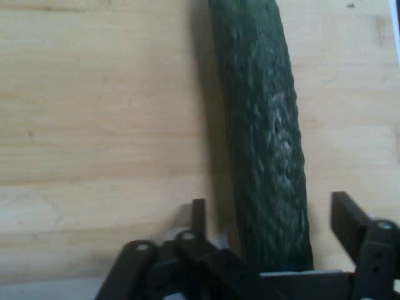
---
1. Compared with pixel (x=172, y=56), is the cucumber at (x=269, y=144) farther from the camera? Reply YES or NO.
NO.
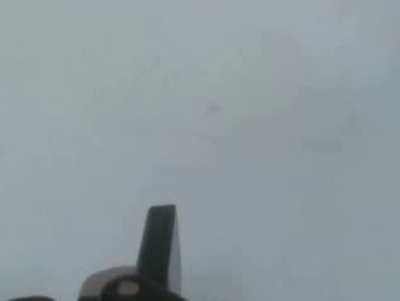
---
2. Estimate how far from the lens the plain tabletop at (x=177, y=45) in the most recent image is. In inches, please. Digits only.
13.8
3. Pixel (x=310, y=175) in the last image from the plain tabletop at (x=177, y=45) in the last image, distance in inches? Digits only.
3.5
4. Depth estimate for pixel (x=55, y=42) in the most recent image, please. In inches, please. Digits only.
13.5
